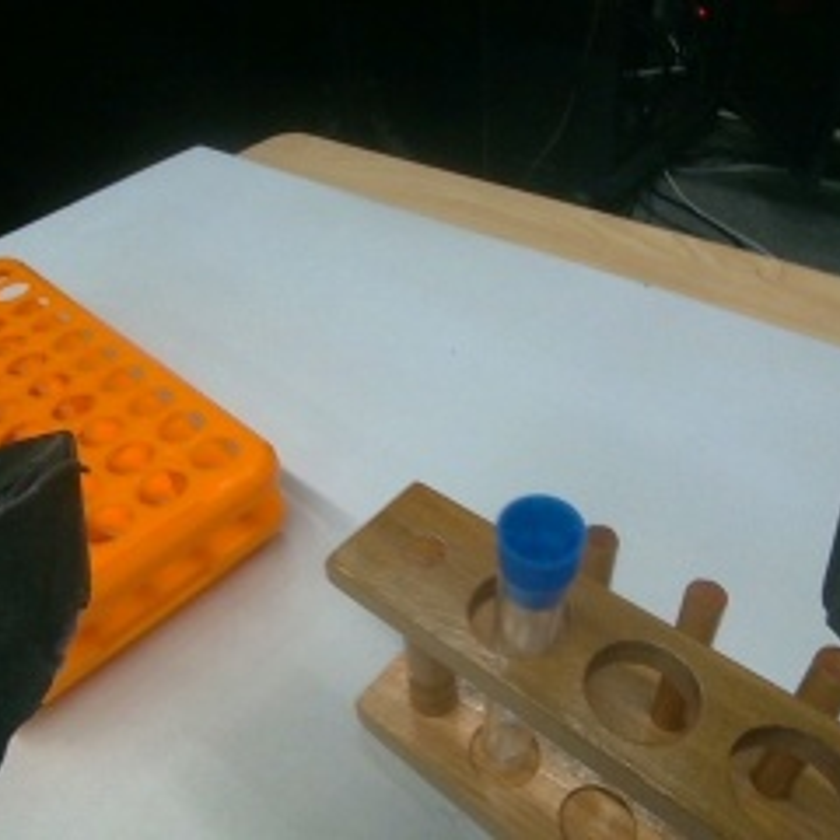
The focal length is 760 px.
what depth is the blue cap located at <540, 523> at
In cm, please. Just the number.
14.2
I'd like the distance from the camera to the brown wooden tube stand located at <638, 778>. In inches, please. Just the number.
5.6
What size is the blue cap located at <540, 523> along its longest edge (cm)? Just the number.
2.1
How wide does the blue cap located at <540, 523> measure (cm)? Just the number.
1.4
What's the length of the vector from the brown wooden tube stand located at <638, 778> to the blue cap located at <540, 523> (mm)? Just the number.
51
